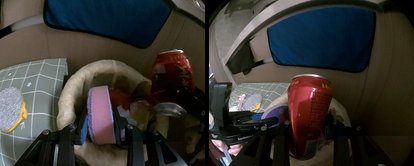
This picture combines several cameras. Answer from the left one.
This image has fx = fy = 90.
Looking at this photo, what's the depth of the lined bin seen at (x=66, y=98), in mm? 127 millimetres
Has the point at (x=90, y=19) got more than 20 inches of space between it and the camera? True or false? false
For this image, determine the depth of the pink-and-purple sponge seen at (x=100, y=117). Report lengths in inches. 3.5 inches
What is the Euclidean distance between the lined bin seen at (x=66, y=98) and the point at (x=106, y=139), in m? 0.084 metres
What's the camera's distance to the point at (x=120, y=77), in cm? 22.6 centimetres
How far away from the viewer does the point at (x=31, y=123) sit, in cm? 10.4 centimetres
